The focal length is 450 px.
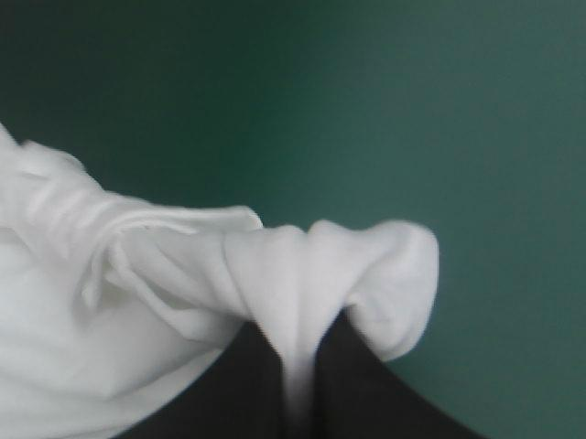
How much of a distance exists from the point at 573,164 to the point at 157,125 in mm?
282

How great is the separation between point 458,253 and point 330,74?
14.9cm

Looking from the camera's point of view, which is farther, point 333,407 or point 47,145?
point 47,145

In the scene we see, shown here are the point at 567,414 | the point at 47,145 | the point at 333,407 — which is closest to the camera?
the point at 333,407

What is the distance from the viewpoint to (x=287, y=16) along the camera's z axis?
332mm

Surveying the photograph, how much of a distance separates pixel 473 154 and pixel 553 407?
0.16 metres

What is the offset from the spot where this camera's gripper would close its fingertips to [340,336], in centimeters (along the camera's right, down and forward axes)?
(0.8, -0.4, -3.1)

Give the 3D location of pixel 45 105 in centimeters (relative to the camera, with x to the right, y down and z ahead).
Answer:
(-19.0, -7.2, 35.2)

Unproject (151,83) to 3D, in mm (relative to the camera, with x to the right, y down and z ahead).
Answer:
(-105, -86, 341)

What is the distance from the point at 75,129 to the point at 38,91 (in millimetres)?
46

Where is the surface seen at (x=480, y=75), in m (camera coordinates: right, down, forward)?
(0.125, -0.082, 0.303)

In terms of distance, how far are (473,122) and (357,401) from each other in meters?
0.27

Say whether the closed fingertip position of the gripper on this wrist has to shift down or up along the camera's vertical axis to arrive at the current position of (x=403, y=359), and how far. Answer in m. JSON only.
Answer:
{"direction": "down", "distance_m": 0.068}

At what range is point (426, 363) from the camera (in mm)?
280

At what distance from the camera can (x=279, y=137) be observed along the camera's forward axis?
319 millimetres

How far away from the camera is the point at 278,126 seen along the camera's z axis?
1.051 feet

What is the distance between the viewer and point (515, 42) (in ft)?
0.99

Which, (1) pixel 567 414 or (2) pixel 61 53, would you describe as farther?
(2) pixel 61 53

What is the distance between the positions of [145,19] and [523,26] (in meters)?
0.27

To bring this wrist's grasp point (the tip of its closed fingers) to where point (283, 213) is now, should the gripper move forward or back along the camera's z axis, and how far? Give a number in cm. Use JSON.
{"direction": "forward", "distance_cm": 18.8}

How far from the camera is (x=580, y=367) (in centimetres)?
26.7

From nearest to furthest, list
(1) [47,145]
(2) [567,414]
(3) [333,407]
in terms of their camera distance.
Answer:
(3) [333,407] → (2) [567,414] → (1) [47,145]

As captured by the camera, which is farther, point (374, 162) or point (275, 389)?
point (374, 162)

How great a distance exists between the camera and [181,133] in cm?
33.1

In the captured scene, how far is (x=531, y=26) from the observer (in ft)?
0.99

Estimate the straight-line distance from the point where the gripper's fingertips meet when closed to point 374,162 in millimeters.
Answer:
200

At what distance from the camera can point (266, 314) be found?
0.324ft
